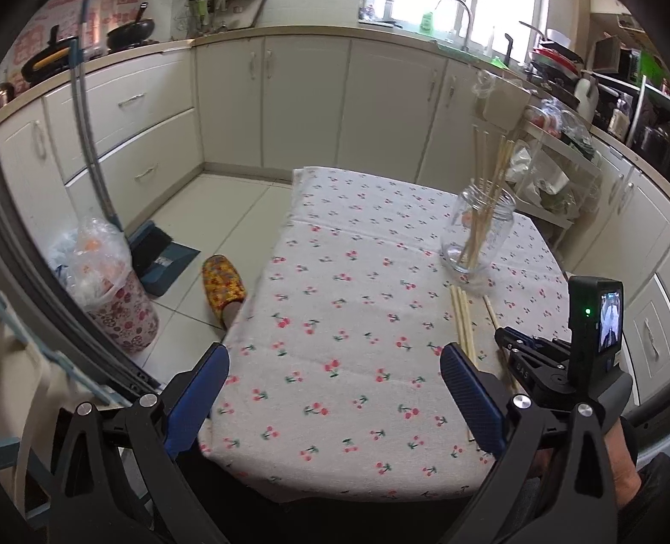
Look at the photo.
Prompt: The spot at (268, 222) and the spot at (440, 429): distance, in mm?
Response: About 991mm apart.

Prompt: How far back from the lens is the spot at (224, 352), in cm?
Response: Somewhere near 10.8cm.

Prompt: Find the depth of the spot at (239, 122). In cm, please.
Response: Roughly 105.4cm.

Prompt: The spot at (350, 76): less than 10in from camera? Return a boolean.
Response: False

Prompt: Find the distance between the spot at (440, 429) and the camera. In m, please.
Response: Close to 0.191m.

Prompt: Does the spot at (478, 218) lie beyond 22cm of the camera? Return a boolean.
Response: True

